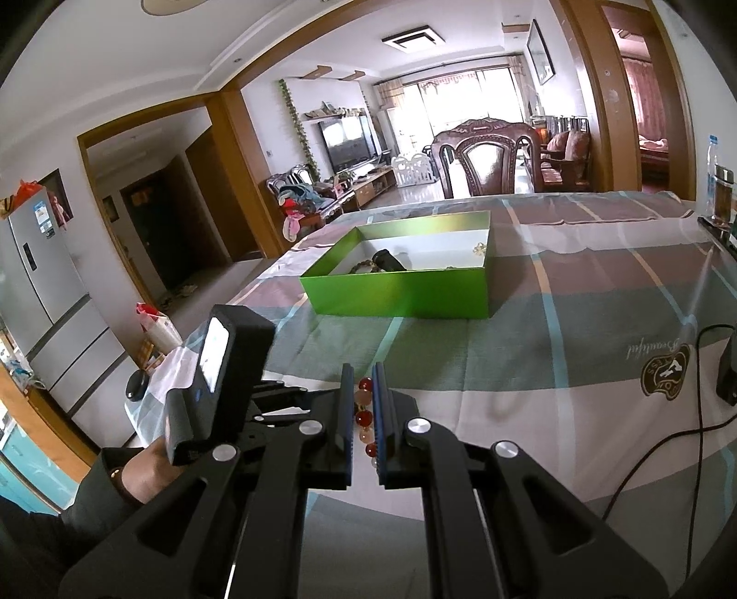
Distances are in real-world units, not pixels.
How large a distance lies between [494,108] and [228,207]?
205.82 inches

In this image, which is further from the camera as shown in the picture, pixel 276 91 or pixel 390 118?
pixel 390 118

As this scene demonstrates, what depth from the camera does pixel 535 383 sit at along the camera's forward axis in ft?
0.76

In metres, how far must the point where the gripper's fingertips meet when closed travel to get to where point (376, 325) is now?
0.27

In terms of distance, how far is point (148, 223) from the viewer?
3.58 metres

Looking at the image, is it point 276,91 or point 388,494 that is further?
point 276,91

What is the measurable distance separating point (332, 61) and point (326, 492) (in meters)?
4.86

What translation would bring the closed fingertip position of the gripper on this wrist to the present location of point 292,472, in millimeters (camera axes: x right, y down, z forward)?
(-18, 4, -73)

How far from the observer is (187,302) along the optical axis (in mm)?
3345

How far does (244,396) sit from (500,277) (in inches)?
14.83

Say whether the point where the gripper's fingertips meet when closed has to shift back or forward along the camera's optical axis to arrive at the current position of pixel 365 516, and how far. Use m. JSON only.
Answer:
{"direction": "forward", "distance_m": 0.050}

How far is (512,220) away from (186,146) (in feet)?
14.81

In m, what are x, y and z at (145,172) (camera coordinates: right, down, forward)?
(-3.613, -2.099, 3.276)

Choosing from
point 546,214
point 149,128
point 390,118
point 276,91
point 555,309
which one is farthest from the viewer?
point 390,118

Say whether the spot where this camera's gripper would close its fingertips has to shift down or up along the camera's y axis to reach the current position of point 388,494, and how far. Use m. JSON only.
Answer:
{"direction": "down", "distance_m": 0.122}

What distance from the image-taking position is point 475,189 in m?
1.00

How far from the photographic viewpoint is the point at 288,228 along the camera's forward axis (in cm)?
325.0

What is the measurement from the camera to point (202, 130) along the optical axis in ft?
9.65

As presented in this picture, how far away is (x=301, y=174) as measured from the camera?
3675mm

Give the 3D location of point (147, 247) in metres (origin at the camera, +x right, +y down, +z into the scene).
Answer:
(-3.576, -0.859, 3.607)

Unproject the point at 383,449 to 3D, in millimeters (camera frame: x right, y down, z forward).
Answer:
(5, 42, 71)

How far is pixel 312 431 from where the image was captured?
7.3 centimetres

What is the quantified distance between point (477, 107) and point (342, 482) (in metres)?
6.27

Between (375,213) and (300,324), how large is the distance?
21.65 inches

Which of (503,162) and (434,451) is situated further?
(503,162)

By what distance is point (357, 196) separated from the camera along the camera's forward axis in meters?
4.04

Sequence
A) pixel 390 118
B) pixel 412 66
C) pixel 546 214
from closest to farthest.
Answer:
pixel 546 214 < pixel 412 66 < pixel 390 118
